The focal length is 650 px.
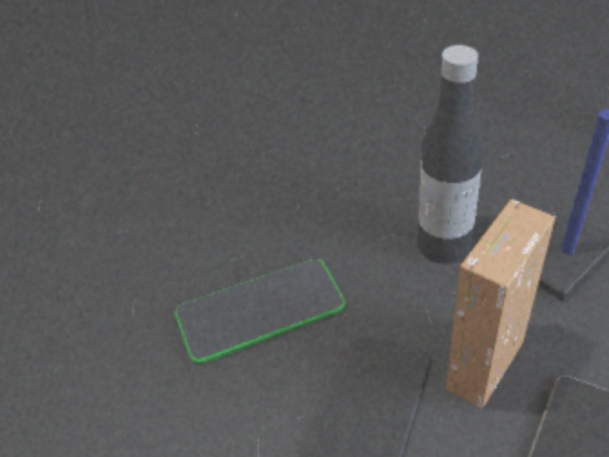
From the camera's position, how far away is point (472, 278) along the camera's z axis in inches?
18.22

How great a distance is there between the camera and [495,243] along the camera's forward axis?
475 millimetres

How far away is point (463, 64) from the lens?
1.788 ft

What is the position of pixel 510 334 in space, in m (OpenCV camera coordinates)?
(0.175, 0.090, 0.531)

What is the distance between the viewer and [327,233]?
747 mm

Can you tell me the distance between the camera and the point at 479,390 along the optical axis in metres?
0.549

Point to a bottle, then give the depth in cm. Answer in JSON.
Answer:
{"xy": [452, 164], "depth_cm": 60.0}

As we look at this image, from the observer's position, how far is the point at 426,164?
2.033 feet

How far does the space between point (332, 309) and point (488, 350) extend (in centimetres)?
19.5

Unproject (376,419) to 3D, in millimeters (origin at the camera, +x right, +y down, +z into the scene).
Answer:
(62, 170, 563)

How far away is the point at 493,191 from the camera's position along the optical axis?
30.32 inches

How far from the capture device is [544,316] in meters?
0.631
